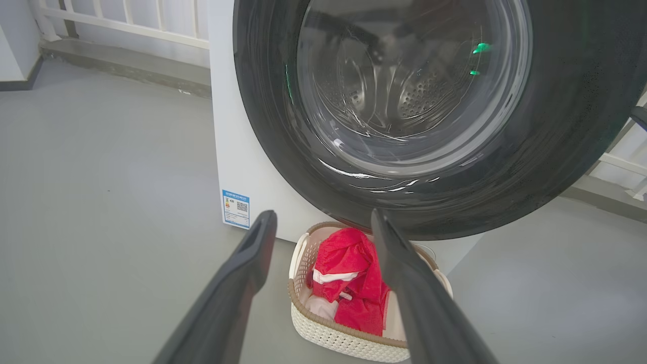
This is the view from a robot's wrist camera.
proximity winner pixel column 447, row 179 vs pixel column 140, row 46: Pixel column 447, row 179.
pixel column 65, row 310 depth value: 46 centimetres.
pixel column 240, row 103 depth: 45 centimetres.
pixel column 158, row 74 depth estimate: 124 centimetres.
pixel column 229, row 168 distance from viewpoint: 55 centimetres.
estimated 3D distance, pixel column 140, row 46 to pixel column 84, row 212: 116 centimetres.
